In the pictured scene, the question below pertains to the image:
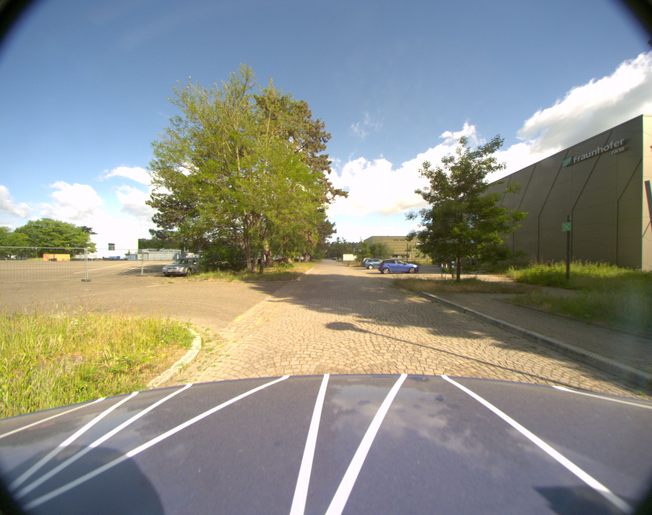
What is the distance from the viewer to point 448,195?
35.9 feet

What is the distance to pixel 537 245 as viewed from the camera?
815 inches

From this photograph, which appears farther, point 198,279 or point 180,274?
point 180,274

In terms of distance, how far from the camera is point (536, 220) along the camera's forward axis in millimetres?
20821

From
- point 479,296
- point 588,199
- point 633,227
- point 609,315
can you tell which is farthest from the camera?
point 588,199

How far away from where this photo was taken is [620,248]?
48.7ft

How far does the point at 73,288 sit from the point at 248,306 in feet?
36.1

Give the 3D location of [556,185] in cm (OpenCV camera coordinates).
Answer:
(1908, -621, 1909)

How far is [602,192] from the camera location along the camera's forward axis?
15818 millimetres

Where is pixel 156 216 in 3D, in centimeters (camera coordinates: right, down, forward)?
(-1459, -369, 1954)

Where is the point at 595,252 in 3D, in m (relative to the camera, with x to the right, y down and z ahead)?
(19.00, -0.53, 16.19)

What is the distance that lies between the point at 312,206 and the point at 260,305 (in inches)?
310

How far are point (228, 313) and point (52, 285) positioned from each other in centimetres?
1341

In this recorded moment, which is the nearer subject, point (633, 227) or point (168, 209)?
point (633, 227)

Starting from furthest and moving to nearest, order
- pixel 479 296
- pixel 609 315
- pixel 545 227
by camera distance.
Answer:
pixel 545 227, pixel 479 296, pixel 609 315

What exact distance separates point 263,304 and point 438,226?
8586 mm

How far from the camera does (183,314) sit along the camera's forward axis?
6.80 metres

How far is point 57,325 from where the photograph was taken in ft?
12.9

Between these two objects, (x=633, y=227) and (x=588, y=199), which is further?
(x=588, y=199)

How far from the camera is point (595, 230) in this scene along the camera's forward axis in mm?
16249

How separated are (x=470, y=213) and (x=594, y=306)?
6205mm

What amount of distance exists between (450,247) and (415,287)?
2471 mm

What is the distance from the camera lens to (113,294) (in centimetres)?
1015
